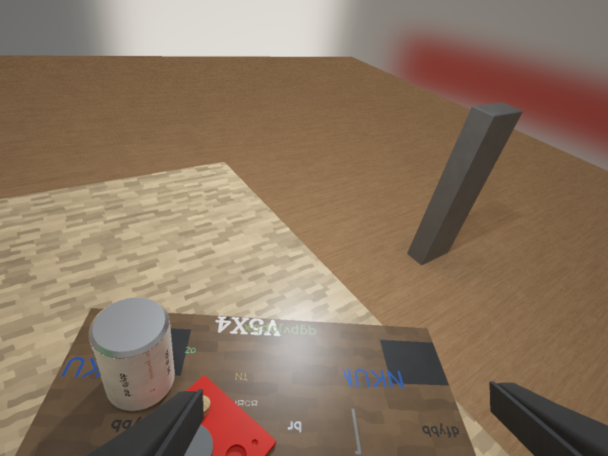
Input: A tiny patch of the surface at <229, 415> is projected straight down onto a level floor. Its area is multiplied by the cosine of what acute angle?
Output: 0°.
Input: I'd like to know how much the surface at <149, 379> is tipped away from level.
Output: 90°.
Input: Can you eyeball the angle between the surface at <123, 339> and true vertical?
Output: 90°.
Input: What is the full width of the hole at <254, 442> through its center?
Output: 0.7 cm.
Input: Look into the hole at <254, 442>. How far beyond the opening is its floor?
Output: 0.4 cm.
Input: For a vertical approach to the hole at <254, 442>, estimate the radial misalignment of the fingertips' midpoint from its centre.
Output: 11.8 cm.
